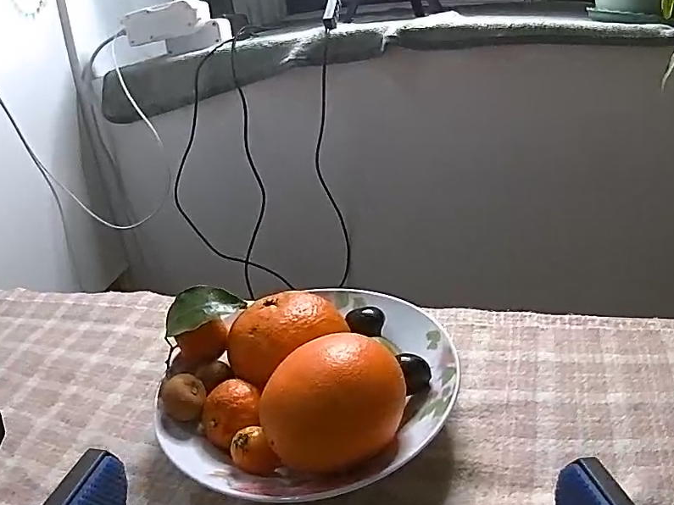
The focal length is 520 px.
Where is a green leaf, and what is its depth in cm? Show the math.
Location: (195, 307)
Edges: (166, 319), (230, 293)
Size in the image = √((230 − 166)² + (319 − 293)²) = 69 px
True size ≈ 4.4 cm
Distance = focal length × true size ÷ size in the image = 520 × 4.4 ÷ 69 = 33.2 cm
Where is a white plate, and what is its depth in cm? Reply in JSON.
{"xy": [411, 327], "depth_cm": 33.5}
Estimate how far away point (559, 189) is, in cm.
59.4
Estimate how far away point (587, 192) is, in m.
0.585
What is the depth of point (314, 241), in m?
0.718
